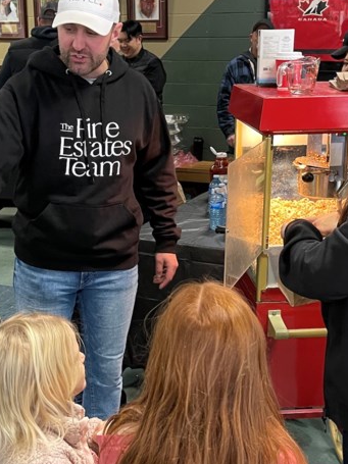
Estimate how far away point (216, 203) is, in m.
3.049
